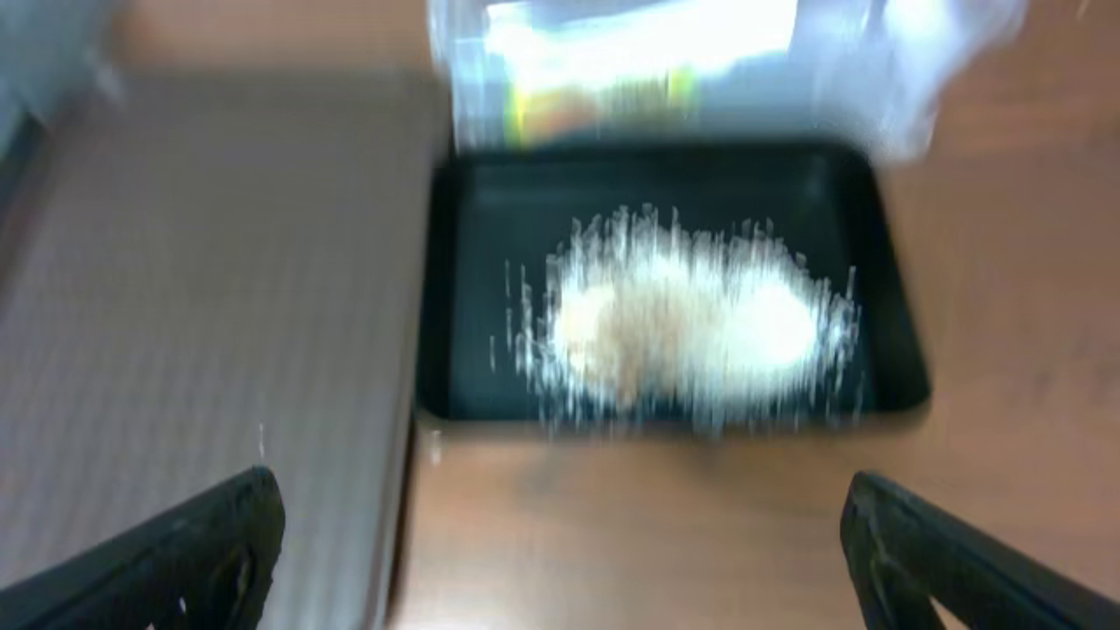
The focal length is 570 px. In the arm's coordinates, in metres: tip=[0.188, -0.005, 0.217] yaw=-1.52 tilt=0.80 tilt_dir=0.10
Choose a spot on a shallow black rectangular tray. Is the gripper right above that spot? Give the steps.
Shallow black rectangular tray: pixel (511, 198)
Going straight down, the gripper lands at: (579, 530)
Gap right in the picture ≈ -0.042 m
Gap up in the picture ≈ 0.202 m
Picture right, in the arm's axes = (cos(yaw), sin(yaw)) = (cos(-1.52), sin(-1.52)) = (0.051, -0.999)
Picture up, in the arm's axes = (-sin(yaw), cos(yaw)) = (0.999, 0.051)
Move = gap right × picture right + gap up × picture up = -0.042 × (0.051, -0.999) + 0.202 × (0.999, 0.051) = (0.200, 0.052) m
Target = tip + move = (0.188, -0.005) + (0.200, 0.052) = (0.388, 0.047) m
Length of the move = √(0.200² + 0.052²) = 0.207 m
Lined up (within 0.02 m)? 0.207 ≥ 0.02, so no
